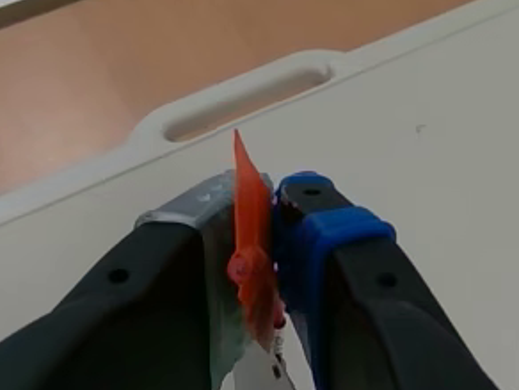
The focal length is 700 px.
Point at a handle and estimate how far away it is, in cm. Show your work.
Location: (301, 72)
Edge pixels: (130, 143), (341, 54)
Size in pixels = √((341 − 130)² + (143 − 54)²) = 229 px
Real size ≈ 13.2 cm
Distance from the camera = focal length × real size / size in pixels = 700 × 13.2 / 229 = 40.3 cm
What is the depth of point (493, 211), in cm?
33.5
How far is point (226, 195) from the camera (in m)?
0.117
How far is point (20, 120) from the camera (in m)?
0.689
